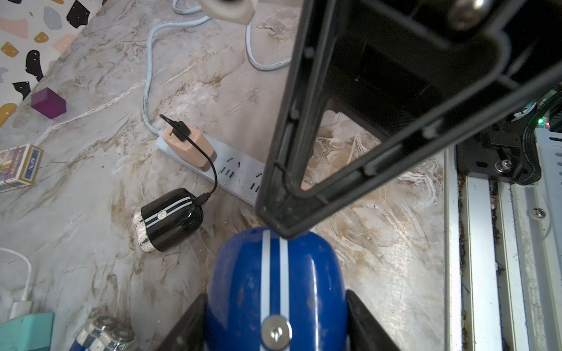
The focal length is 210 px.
Would you say pixel 58,90 sits under 60 cm away from the camera?
yes
What distance is there between pixel 91,262 and pixel 239,137? Roughly is fine.
23 cm or so.
Depth to pixel 283,297, please. Roughly is fine.
7 cm from the camera.
Check whether the distance from the camera to pixel 239,137 exceeds 10 cm.
yes
What's the depth of pixel 91,262 in this frame? Roughly is fine.
That's 24 cm.
How far does the camera sit from pixel 458,242? Roughly is fine.
Estimated at 21 cm.
